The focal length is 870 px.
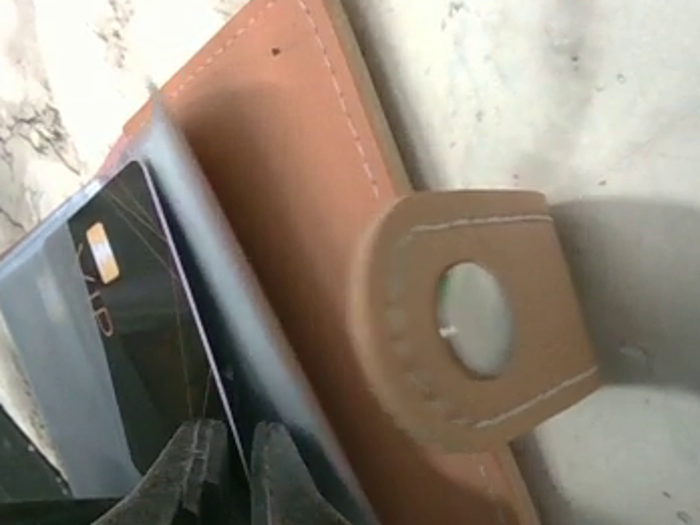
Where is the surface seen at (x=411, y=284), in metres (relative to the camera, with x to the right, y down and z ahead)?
(0.006, 0.002, 0.091)

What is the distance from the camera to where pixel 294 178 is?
0.13 metres

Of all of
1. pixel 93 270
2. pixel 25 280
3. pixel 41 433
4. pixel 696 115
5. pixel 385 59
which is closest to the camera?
pixel 696 115

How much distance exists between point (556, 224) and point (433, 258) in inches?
0.71

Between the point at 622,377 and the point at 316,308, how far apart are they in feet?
0.16

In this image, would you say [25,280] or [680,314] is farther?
[25,280]

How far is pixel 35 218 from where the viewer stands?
0.22 metres

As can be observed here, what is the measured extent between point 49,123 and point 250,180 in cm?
8.3

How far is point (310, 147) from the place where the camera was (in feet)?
0.41

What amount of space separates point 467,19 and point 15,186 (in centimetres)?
15.6

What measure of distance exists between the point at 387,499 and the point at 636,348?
49 millimetres

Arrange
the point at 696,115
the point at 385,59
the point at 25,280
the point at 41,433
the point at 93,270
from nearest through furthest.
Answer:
the point at 696,115 → the point at 385,59 → the point at 93,270 → the point at 25,280 → the point at 41,433

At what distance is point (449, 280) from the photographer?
0.316ft

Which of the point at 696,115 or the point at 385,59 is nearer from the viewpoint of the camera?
the point at 696,115

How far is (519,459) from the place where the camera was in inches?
4.54

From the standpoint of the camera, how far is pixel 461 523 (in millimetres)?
121

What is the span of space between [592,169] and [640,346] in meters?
0.02

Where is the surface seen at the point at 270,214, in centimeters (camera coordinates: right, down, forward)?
(-1.3, -0.7, 13.6)

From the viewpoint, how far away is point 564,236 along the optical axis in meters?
0.10

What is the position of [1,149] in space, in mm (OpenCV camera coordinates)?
(-92, -30, 225)

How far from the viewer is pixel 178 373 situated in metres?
0.15

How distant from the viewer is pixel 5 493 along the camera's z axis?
0.31 m

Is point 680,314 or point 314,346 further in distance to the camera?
point 314,346
